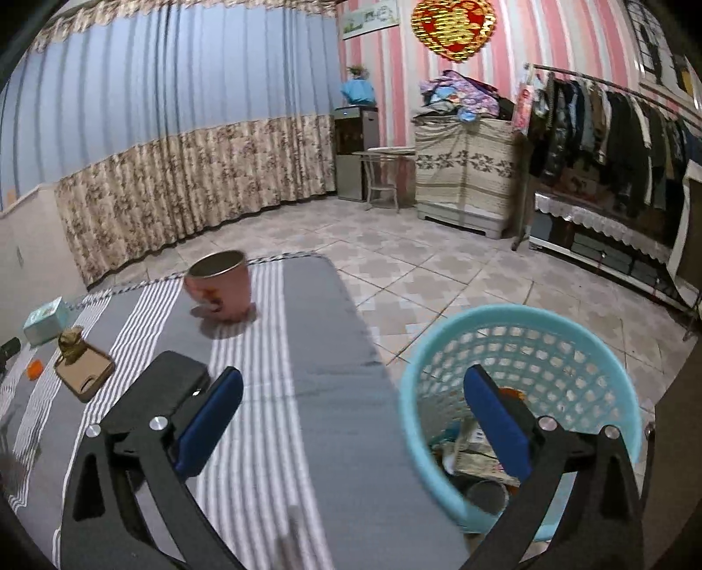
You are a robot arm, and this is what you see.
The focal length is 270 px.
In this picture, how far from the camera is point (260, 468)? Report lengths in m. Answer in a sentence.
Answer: Along the camera's viewing axis, point (260, 468) is 0.15 meters out.
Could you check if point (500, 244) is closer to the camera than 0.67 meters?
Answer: no
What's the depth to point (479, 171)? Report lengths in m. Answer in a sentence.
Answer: The distance between the camera and point (479, 171) comes out to 1.59 meters.
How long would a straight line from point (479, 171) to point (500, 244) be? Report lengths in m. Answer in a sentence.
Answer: Measured point to point, point (479, 171) and point (500, 244) are 0.53 meters apart.
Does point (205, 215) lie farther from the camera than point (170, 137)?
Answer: yes
